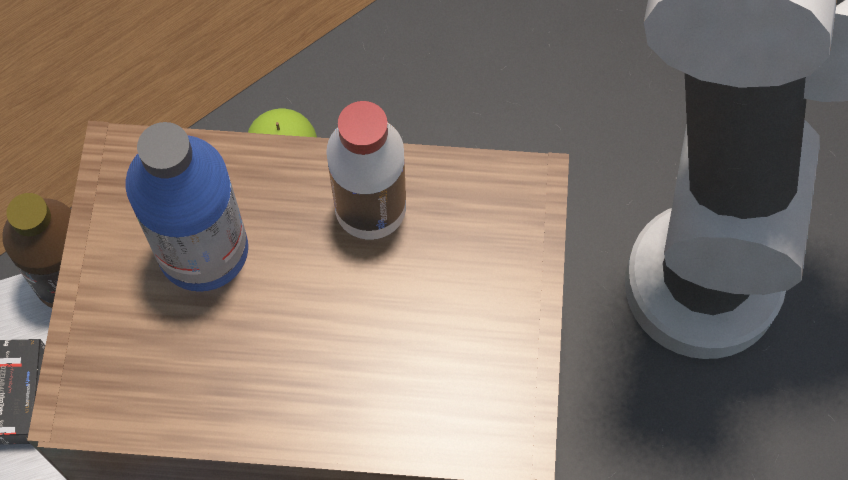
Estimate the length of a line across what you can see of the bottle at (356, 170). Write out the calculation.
Real span ≈ 4.8 cm
Edge pixels: (329, 174), (404, 165)
Apparent span = √((404 - 329)² + (174 - 165)²) = 76 px
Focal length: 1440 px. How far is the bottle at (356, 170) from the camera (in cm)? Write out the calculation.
Distance from the camera = focal length × real span / apparent span = 1440 × 4.8 / 76 = 90.9 cm
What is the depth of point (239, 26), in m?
2.341
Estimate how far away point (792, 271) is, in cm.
100.2
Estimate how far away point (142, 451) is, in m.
0.920
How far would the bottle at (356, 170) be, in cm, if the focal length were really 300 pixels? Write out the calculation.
Distance from the camera = focal length × real span / apparent span = 300 × 4.8 / 76 = 18.9 cm
